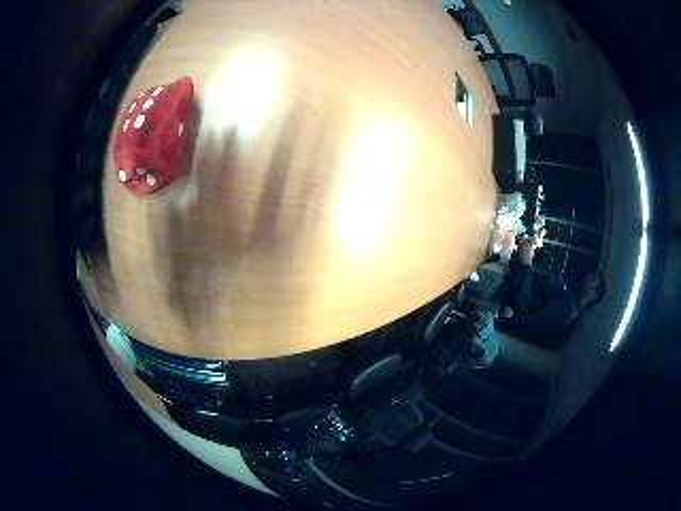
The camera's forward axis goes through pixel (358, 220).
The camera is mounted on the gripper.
Input: Is the camera closer to the point at (420, 113) than to the point at (458, 322)?
a. Yes
b. No
Output: a.
Input: Which is closer to where the photo was taken from, the point at (245, 216) or the point at (409, 152)?
a. the point at (409, 152)
b. the point at (245, 216)
Output: b.
Input: Say the depth of the point at (437, 301).
a. 334.9 centimeters
b. 188.6 centimeters
c. 106.2 centimeters
Output: b.
